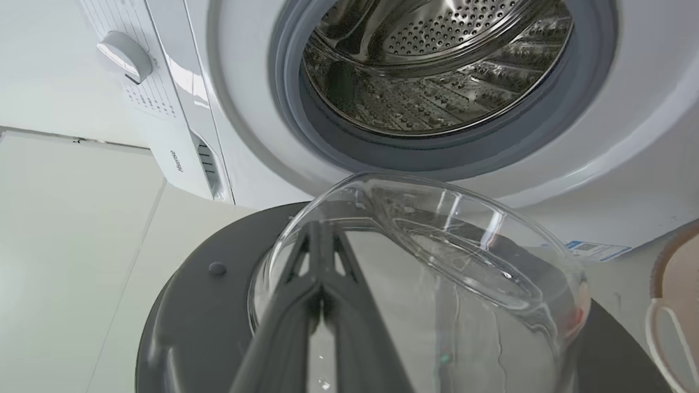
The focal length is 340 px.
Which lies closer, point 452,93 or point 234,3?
point 234,3

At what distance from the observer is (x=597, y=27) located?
1.063ft

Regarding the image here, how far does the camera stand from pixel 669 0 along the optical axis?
298 mm

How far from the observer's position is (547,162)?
1.572 feet

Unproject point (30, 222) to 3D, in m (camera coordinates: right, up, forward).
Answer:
(-1.240, -0.097, 1.195)

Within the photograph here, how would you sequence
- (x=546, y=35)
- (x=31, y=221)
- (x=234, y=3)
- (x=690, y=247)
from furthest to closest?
1. (x=31, y=221)
2. (x=546, y=35)
3. (x=690, y=247)
4. (x=234, y=3)

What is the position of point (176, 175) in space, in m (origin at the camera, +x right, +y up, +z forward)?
(-0.304, 0.037, 0.578)

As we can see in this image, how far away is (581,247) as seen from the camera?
2.146 feet

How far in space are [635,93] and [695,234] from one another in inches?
8.02

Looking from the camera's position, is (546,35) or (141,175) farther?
(141,175)

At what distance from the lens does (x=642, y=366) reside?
0.954ft

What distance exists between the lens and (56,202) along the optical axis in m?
1.25

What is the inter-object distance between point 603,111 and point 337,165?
318 mm

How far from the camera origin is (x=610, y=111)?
399 mm

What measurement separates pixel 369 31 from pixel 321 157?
389 millimetres

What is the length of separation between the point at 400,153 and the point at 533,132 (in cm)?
17.5

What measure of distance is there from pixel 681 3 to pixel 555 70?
114mm

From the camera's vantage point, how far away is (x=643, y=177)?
469 mm

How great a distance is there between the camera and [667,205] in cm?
51.9

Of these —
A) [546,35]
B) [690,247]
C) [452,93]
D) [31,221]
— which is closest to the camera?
[690,247]

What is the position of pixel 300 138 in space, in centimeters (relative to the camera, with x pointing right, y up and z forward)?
(-6.9, 7.9, 47.2)

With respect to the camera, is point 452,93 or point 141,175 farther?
point 141,175

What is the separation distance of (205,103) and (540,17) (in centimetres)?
56.8
